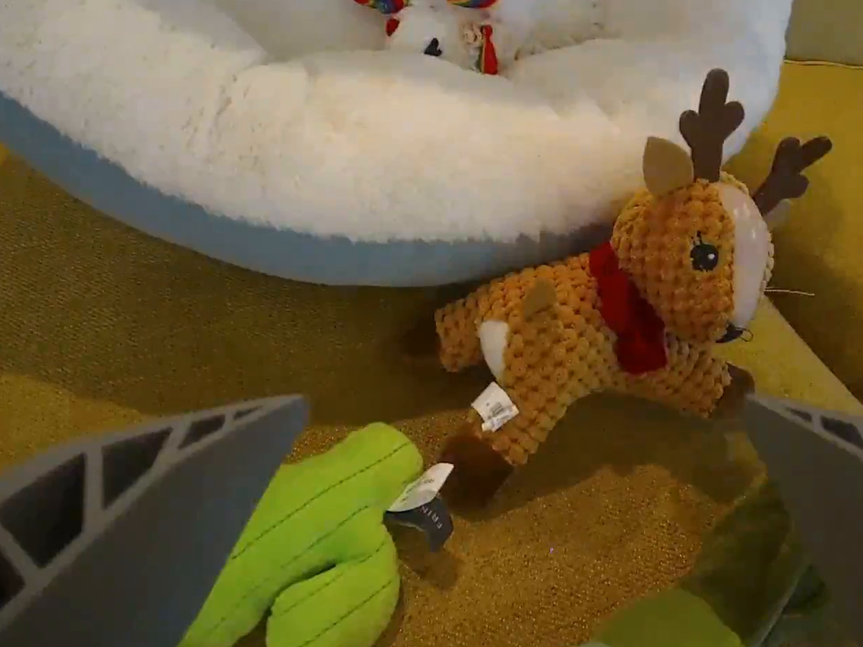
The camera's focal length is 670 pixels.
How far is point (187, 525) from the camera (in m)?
0.081
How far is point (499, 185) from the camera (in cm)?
28.6
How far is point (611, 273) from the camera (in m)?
0.284
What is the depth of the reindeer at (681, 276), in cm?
29.0
